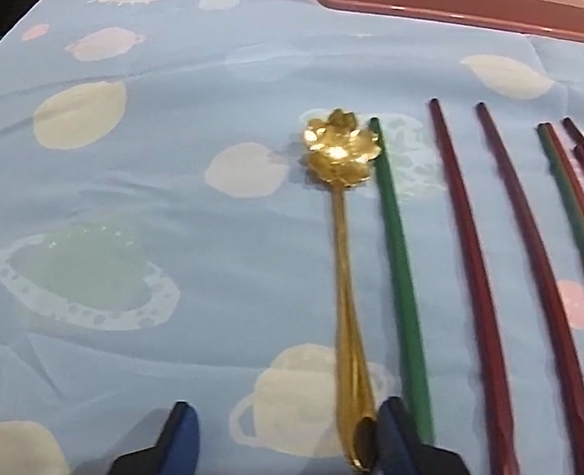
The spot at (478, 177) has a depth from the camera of 0.175 meters.
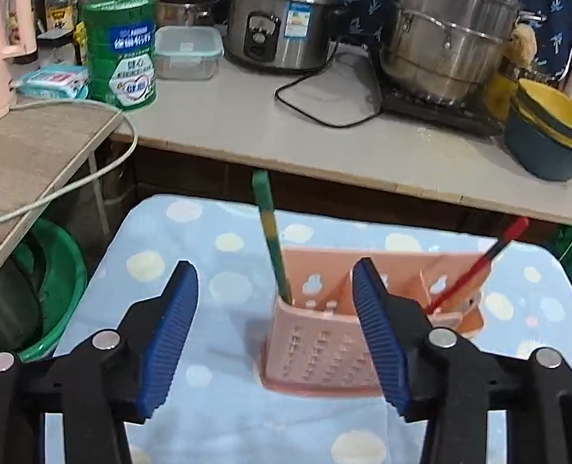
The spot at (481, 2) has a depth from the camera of 0.511 meters.
